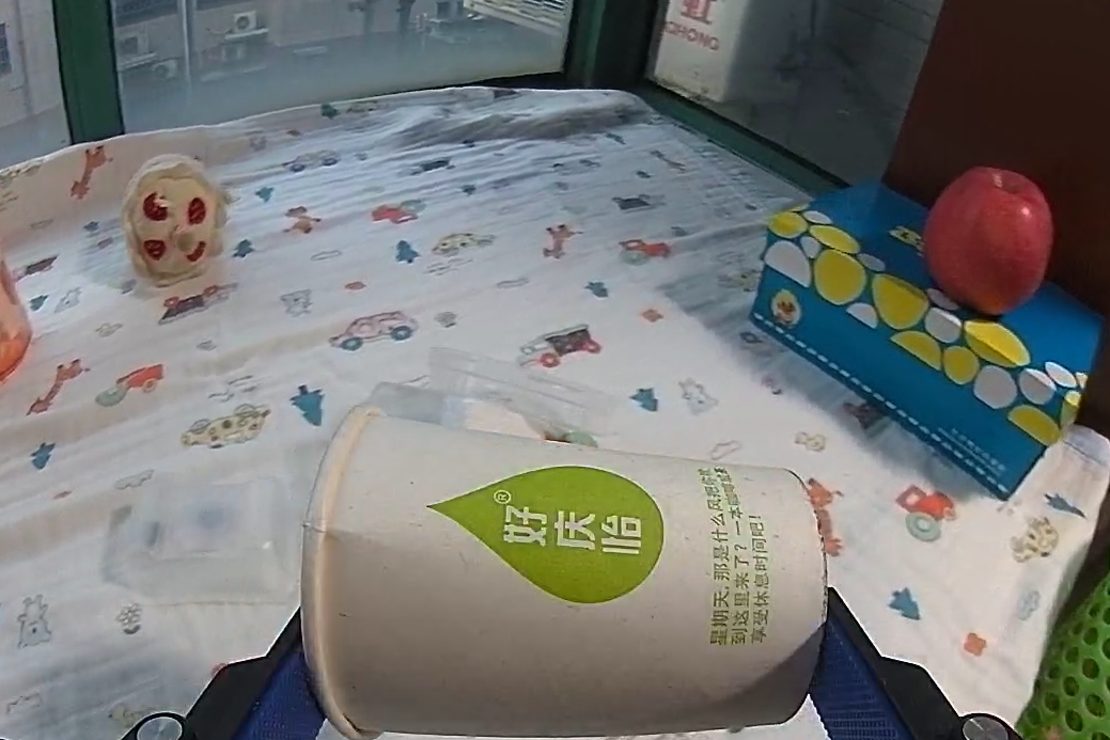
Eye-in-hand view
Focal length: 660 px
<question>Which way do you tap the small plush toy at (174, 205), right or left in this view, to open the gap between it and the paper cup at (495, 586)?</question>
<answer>left</answer>
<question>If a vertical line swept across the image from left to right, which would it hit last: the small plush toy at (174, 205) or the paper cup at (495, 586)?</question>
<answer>the paper cup</answer>
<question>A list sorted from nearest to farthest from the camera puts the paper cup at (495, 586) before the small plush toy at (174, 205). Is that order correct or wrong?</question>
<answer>correct</answer>
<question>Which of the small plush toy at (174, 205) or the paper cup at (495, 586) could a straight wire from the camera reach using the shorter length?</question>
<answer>the paper cup</answer>
